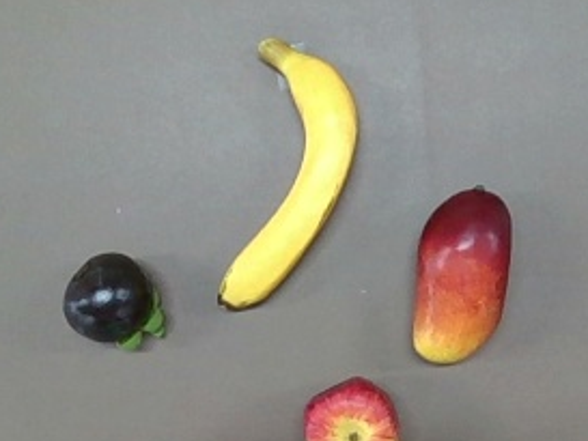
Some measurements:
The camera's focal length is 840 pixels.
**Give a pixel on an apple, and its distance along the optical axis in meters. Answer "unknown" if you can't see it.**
(354, 431), 0.546m

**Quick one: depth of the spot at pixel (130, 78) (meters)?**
It's 0.620m away.

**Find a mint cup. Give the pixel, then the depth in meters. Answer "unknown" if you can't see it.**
unknown

